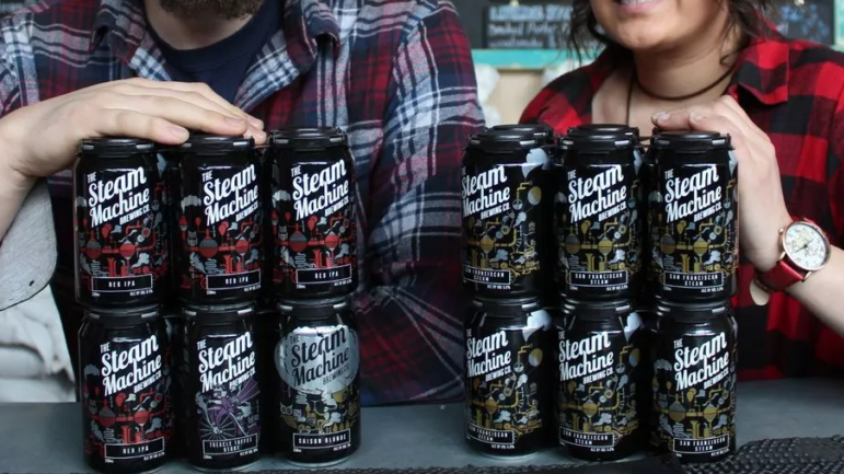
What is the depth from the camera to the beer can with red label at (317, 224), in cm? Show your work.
Edges: (311, 127), (314, 299)
Actual size across the line of sight ≈ 14.4 cm
Apparent size = sqrt((314 - 311)^2 + (299 - 127)^2) = 172 px
Focal length ≈ 970 px
Depth = focal length * actual size / apparent size = 970 * 14.4 / 172 = 81.2 cm
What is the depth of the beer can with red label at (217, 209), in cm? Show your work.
Edges: (218, 136), (217, 305)
Actual size across the line of sight ≈ 13.9 cm
Apparent size = sqrt((218 - 217)^2 + (305 - 136)^2) = 169 px
Depth = focal length * actual size / apparent size = 970 * 13.9 / 169 = 79.8 cm
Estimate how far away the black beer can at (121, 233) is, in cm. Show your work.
Edges: (119, 137), (123, 308)
Actual size across the line of sight ≈ 14.1 cm
Apparent size = sqrt((123 - 119)^2 + (308 - 137)^2) = 171 px
Depth = focal length * actual size / apparent size = 970 * 14.1 / 171 = 80.0 cm
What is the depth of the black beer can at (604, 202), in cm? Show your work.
Edges: (600, 125), (599, 300)
Actual size across the line of sight ≈ 14.6 cm
Apparent size = sqrt((600 - 599)^2 + (300 - 125)^2) = 175 px
Depth = focal length * actual size / apparent size = 970 * 14.6 / 175 = 80.9 cm
